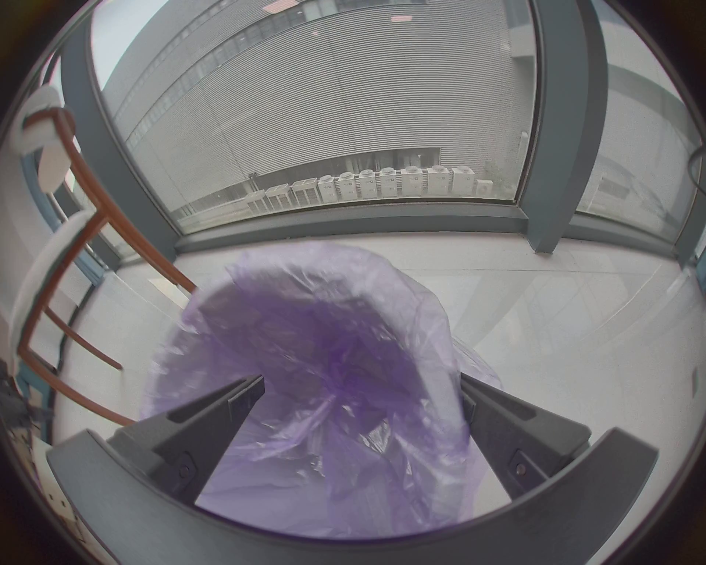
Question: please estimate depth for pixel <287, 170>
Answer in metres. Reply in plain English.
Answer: The camera sees pixel <287, 170> at a depth of 0.492 metres.

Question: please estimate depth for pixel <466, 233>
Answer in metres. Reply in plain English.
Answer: The camera sees pixel <466, 233> at a depth of 0.454 metres.

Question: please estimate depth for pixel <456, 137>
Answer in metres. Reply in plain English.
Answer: The camera sees pixel <456, 137> at a depth of 0.352 metres.

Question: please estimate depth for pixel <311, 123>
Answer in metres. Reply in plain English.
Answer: The camera sees pixel <311, 123> at a depth of 0.383 metres.

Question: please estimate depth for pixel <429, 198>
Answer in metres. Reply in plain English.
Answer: The camera sees pixel <429, 198> at a depth of 0.488 metres.

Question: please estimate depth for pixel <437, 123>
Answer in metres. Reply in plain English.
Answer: The camera sees pixel <437, 123> at a depth of 0.339 metres.

